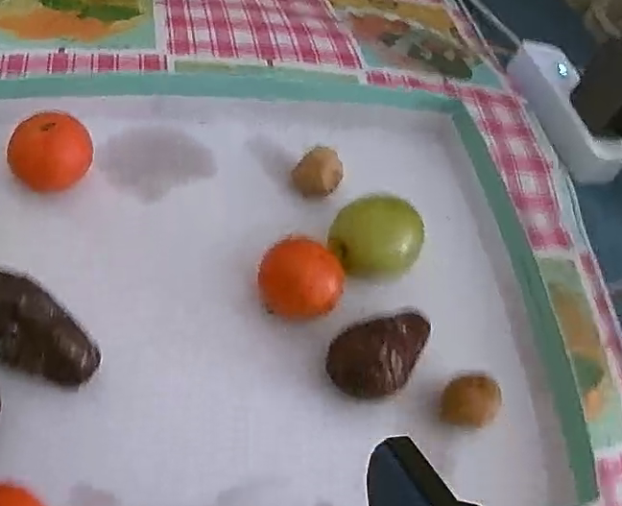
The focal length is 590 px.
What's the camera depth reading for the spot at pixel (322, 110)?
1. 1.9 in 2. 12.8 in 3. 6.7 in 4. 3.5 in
2

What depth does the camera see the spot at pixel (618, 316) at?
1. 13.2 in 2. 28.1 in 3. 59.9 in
1

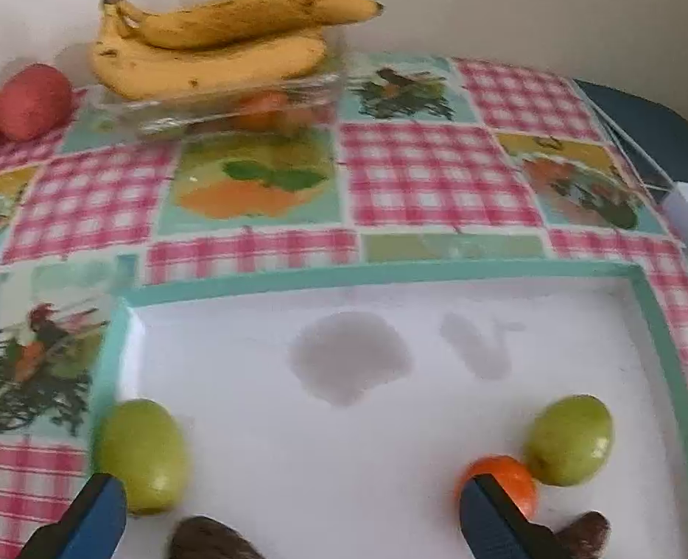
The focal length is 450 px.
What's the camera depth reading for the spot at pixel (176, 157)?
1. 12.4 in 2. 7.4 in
1

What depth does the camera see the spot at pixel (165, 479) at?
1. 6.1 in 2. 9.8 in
1

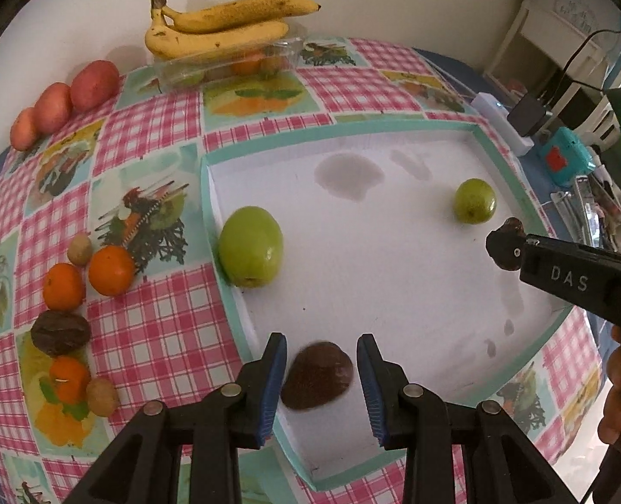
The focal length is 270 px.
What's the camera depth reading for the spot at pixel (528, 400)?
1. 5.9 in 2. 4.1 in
1

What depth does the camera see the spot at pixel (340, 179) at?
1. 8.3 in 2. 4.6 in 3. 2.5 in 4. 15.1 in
1

